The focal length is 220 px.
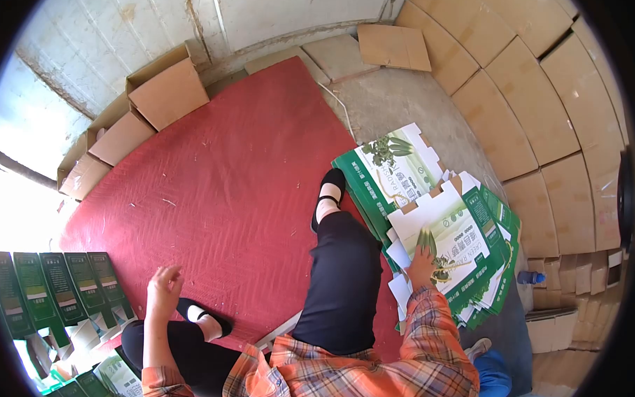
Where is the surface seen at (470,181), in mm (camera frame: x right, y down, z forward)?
(681, -75, 771)

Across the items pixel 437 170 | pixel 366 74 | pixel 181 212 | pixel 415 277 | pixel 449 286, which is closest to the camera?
pixel 415 277

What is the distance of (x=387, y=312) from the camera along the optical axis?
71.4 cm

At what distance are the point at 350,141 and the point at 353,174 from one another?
144 mm

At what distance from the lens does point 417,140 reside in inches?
33.71

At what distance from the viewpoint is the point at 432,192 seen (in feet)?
2.491

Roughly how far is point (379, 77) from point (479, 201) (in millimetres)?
758

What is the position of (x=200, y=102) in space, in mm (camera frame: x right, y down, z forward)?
(-453, -376, 688)

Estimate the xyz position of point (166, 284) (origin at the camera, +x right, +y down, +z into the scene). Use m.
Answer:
(-0.293, 0.170, 0.317)

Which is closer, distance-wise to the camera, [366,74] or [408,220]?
[408,220]

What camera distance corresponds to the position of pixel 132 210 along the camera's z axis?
643mm

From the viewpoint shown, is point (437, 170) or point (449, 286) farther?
point (437, 170)

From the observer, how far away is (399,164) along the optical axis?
0.807 m

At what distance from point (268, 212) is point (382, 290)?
50.7 cm

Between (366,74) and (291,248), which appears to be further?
(366,74)

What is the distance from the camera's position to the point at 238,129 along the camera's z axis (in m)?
0.766

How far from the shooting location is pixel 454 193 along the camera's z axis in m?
0.756

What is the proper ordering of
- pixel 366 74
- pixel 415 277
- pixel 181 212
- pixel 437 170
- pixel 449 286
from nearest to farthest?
pixel 415 277, pixel 449 286, pixel 181 212, pixel 437 170, pixel 366 74

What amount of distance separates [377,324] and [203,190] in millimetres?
823

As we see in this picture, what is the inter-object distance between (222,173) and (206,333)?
22.04 inches

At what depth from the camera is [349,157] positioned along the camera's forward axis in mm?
794

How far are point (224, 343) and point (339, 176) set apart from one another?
0.776 meters

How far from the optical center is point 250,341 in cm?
63.1
